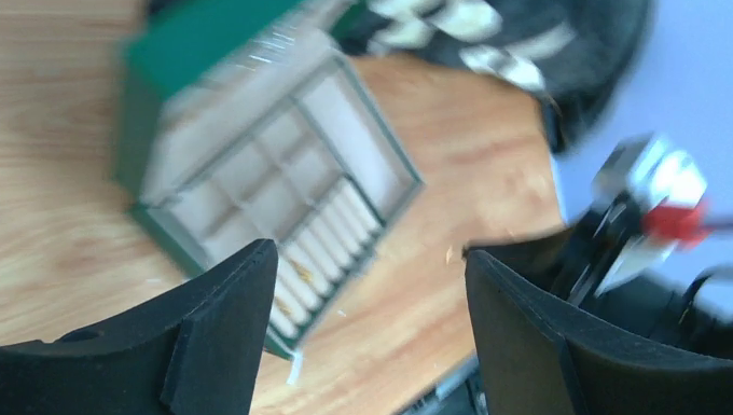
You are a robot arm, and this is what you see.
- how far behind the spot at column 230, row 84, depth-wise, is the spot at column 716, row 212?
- About 39.3 cm further away.
